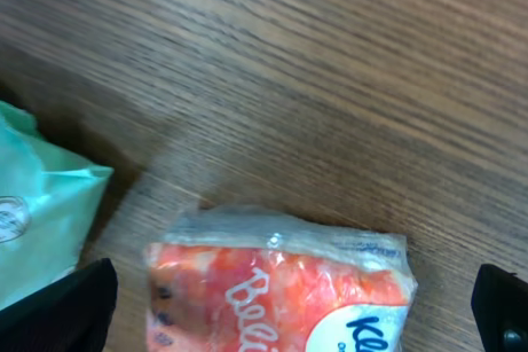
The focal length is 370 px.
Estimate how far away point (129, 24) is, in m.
0.12
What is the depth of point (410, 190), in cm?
12.0
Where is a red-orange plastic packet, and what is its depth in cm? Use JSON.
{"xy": [273, 283], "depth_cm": 9.8}
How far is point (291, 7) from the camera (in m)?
0.12
